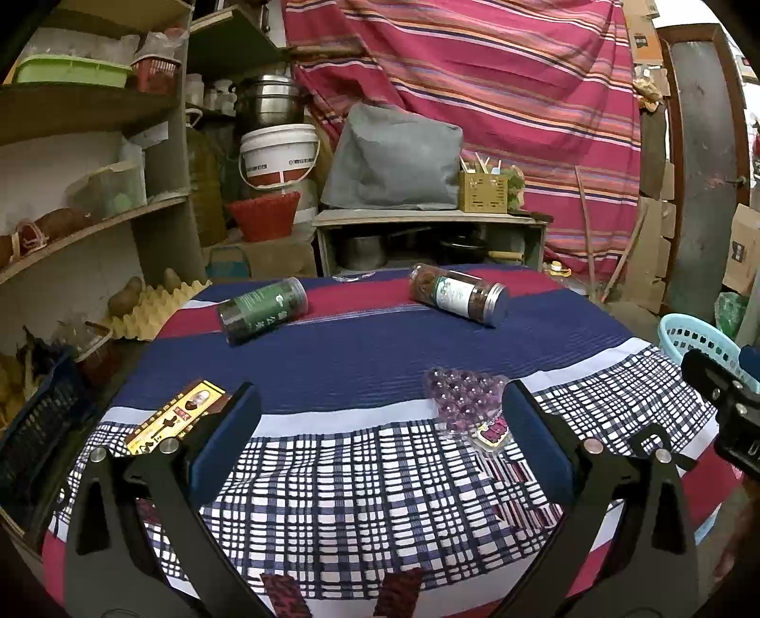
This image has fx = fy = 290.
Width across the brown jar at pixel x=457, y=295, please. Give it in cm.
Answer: 5.9 cm
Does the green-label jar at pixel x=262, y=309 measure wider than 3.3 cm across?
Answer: yep
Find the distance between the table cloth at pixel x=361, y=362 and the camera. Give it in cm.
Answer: 32.8 cm
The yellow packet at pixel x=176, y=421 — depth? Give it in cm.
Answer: 21.0 cm
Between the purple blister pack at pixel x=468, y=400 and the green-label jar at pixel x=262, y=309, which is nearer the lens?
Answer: the purple blister pack
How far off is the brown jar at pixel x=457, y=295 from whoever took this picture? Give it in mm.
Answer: 385 mm
